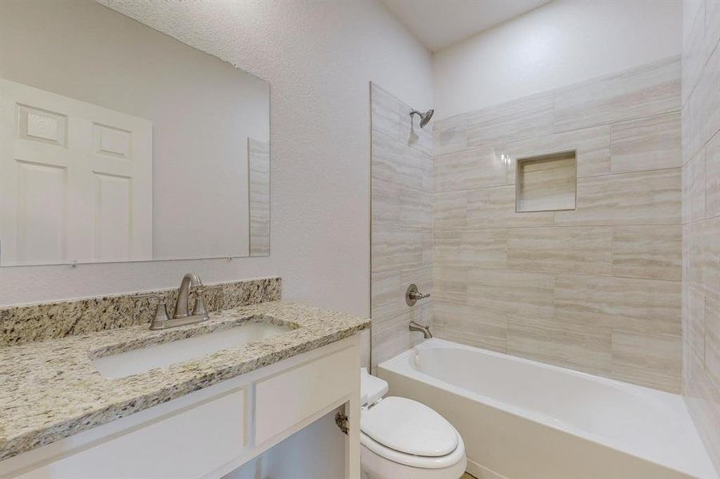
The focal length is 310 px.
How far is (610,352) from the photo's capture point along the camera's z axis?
1820 mm

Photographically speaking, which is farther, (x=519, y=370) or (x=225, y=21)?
(x=519, y=370)

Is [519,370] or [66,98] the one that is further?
[519,370]

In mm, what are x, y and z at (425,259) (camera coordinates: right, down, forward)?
(516, 160, 2432)

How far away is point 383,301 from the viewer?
2.01 meters

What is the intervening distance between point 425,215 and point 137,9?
6.48 ft

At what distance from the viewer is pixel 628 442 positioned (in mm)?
1299

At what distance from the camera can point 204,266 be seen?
3.78ft

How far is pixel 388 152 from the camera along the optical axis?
81.5 inches

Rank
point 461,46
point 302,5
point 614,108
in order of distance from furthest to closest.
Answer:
point 461,46 > point 614,108 > point 302,5

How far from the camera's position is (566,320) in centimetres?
196

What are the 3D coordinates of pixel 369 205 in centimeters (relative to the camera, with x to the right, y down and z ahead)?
(6, -21, 191)

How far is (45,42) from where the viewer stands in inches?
33.5

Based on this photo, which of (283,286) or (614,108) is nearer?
(283,286)

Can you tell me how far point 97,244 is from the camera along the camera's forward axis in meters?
0.92

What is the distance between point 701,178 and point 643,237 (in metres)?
0.52

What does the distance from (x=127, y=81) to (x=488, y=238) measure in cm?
217

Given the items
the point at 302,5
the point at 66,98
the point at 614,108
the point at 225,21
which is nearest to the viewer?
the point at 66,98

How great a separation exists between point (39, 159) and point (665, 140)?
2.66 metres

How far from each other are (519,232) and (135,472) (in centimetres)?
222

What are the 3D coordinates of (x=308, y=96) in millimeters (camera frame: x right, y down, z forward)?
(-257, -704, 1526)

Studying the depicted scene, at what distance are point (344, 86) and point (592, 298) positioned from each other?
6.34 feet

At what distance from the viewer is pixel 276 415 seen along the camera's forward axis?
2.52 feet
